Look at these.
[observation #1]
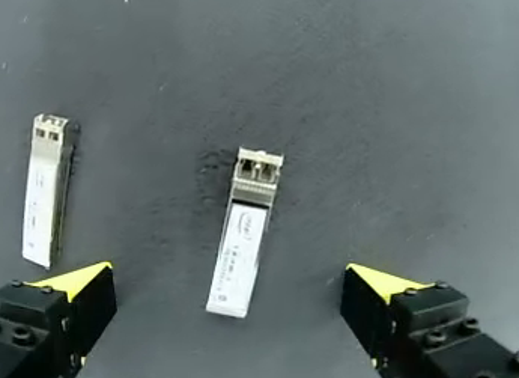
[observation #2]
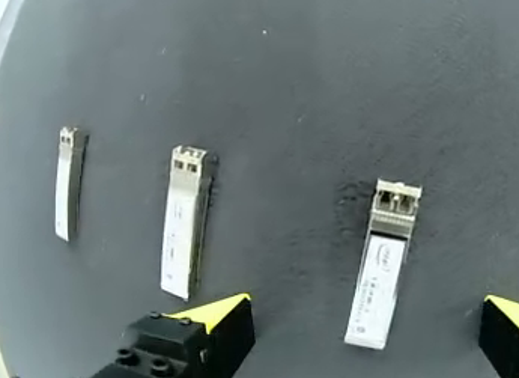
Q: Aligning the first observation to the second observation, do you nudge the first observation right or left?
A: right
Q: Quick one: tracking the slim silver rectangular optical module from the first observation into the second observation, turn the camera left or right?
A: right
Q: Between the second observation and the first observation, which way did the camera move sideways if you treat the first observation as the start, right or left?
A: left
